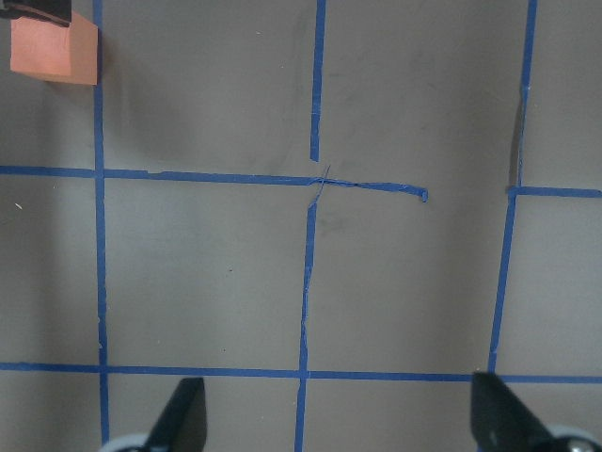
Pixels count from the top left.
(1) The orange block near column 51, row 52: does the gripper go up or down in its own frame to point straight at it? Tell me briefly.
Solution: It's up in the gripper's frame.
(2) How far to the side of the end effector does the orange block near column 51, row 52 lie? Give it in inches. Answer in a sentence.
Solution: The off-center distance of the orange block near column 51, row 52 from the gripper centerline is 10.2 inches to the left.
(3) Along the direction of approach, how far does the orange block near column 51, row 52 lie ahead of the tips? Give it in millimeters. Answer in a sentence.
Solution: The forward offset of the orange block near column 51, row 52 from the gripper's fingertips along the approach axis is 281 millimeters.
